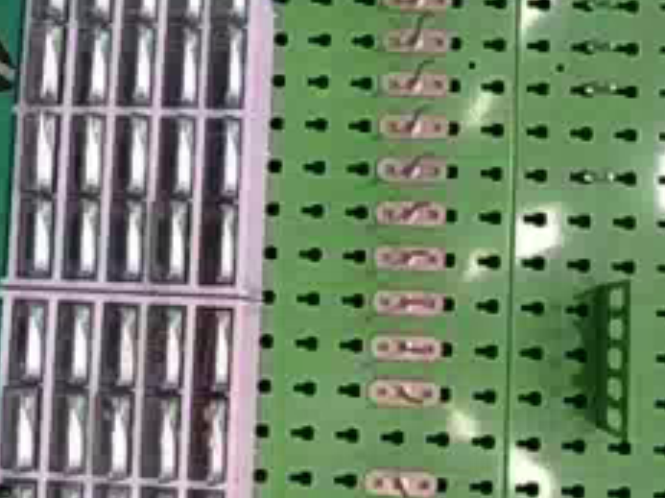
Q1. Pixel (384, 438) or pixel (214, 335), which one's closer?
A1. Pixel (214, 335).

Q2. how much further back is pixel (611, 326) compared to pixel (15, 191)
A rough figure will do.
A2. Around 13 cm.

Q3. Is pixel (631, 352) less than 50 cm from the camera?
A3. No.

Q4. What distance is pixel (418, 136) from the camera at? A rough figure will do.
A4. Around 72 cm.

Q5. How far apart are pixel (15, 191) and pixel (384, 438) in real space, point to point? A rough figure will do.
A5. Around 46 cm.

Q6. Find the distance between pixel (513, 122) and the camera. A rough figure will do.
A6. Around 72 cm.

Q7. Pixel (611, 326) is how far from pixel (418, 136)? A rough figure will do.
A7. Around 30 cm.

Q8. What distance separates pixel (214, 335) from pixel (513, 122)? A rough figure will do.
A8. Around 42 cm.

